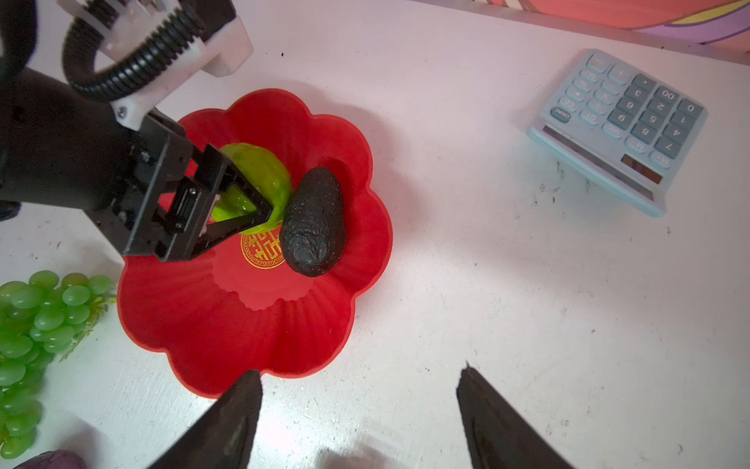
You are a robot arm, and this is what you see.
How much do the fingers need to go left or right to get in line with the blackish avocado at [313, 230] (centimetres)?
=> Should be 4.3 cm to the left.
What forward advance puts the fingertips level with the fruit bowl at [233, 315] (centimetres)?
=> Around 13.3 cm to go.
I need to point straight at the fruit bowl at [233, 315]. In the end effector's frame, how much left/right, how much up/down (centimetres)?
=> Shift 12.9 cm to the left and 9.3 cm down.
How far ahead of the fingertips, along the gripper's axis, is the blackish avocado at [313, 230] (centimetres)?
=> About 13.6 cm.
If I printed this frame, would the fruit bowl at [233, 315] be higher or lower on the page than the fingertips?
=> In the frame, the fruit bowl at [233, 315] appears higher than the fingertips.
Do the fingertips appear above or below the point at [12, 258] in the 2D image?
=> In the 2D image, the fingertips are below the point at [12, 258].
